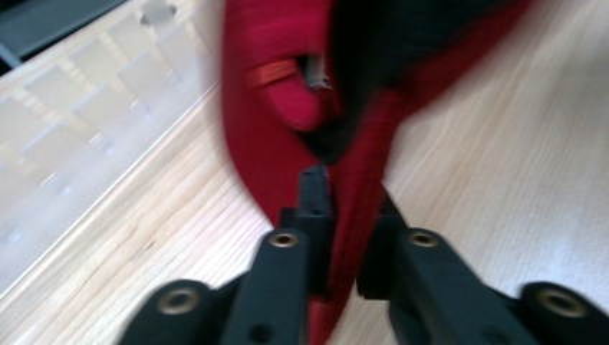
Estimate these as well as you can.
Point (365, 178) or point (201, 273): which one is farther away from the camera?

point (201, 273)

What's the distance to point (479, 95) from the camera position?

0.318 meters

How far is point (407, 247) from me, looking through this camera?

0.072 meters

